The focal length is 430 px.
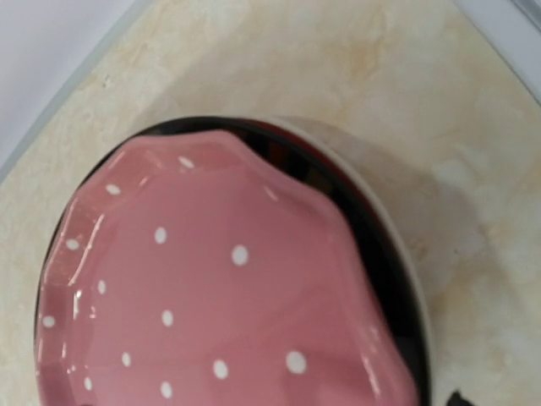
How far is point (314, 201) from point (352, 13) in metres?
0.11

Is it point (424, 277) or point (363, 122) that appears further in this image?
point (363, 122)

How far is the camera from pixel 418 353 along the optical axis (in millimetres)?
123

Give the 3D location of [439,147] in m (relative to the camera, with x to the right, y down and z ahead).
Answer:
(0.070, -0.023, 0.167)

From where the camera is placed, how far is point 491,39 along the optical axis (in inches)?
6.35

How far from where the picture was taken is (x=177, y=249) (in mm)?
164

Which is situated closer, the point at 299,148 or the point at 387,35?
the point at 299,148

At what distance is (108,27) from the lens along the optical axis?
31.3 centimetres

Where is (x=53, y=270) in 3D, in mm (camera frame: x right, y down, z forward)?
(-108, 34, 205)

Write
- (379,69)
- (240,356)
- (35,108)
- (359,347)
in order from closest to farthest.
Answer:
(359,347) → (240,356) → (379,69) → (35,108)

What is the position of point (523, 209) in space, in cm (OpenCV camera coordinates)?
(9.7, 0.2, 14.7)

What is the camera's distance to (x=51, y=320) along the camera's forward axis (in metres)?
0.20

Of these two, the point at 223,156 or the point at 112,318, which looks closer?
the point at 223,156

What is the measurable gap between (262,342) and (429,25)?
0.483ft

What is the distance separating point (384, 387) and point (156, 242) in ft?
0.34

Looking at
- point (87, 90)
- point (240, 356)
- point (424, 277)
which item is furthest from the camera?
point (87, 90)

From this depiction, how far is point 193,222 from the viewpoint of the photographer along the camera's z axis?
16.0 cm

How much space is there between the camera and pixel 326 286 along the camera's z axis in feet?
0.41

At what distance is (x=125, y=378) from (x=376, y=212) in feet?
0.42

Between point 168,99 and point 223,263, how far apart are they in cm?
14.0

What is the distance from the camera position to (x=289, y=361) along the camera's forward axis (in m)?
0.13

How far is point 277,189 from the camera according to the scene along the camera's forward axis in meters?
0.14

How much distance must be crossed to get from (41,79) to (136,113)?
0.13m
